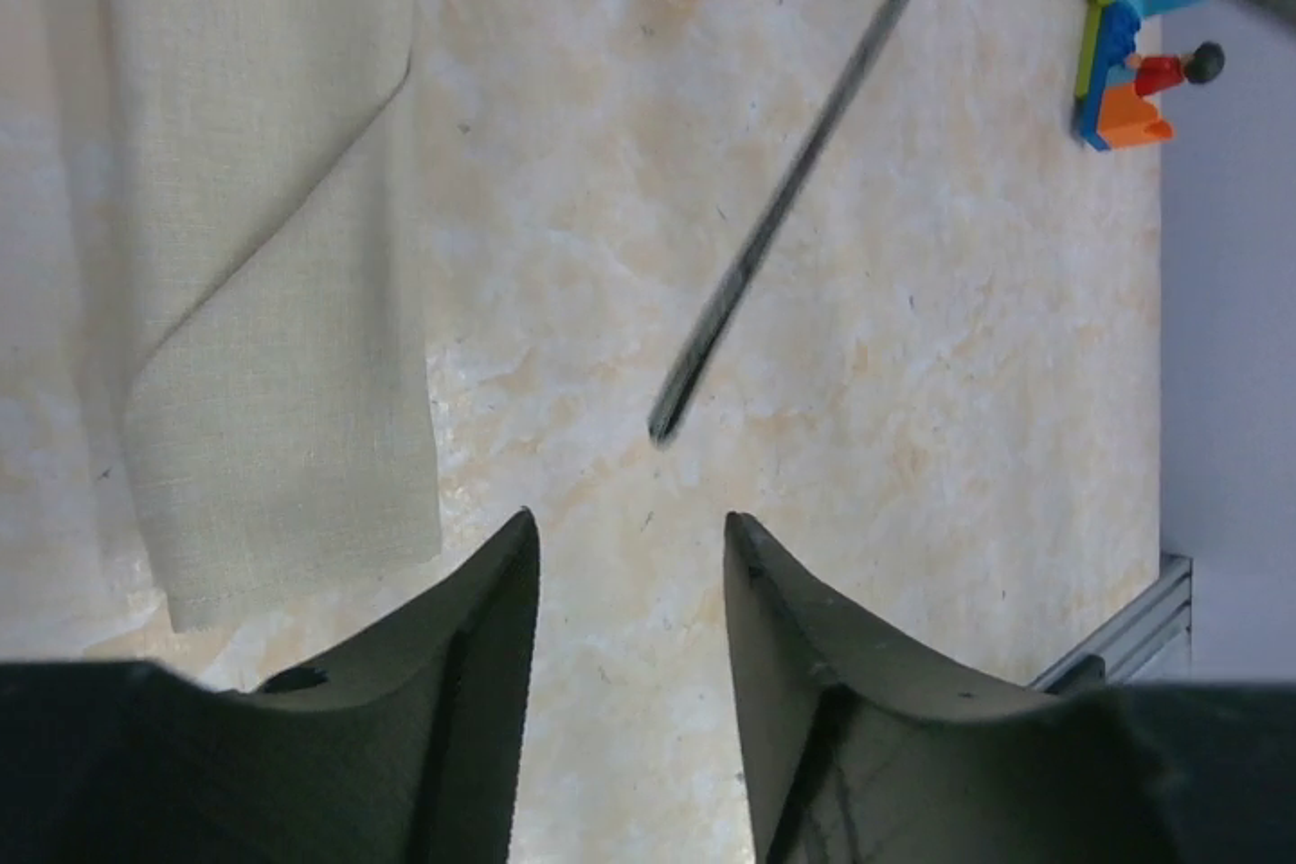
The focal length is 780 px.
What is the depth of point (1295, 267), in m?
0.647
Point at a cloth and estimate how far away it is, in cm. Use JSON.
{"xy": [278, 431], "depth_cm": 22.8}
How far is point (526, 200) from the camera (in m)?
0.301
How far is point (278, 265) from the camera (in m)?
0.220
